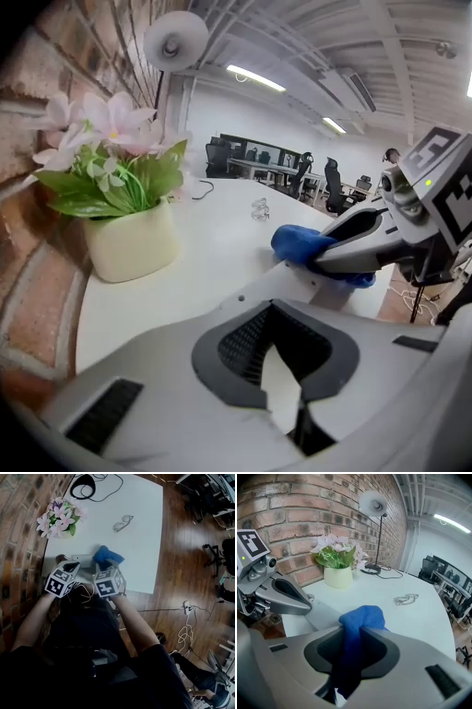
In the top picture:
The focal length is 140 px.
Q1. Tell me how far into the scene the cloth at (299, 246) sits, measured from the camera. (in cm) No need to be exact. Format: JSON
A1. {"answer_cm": 15}

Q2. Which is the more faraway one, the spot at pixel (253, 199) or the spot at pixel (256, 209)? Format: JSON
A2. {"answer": "spot at pixel (253, 199)"}

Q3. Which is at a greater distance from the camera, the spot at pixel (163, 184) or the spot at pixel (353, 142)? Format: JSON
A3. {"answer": "spot at pixel (353, 142)"}

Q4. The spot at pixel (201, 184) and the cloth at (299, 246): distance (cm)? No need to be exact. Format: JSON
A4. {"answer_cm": 55}

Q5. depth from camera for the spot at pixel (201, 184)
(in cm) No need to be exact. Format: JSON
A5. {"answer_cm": 59}

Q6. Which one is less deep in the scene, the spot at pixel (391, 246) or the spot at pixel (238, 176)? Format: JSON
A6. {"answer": "spot at pixel (391, 246)"}

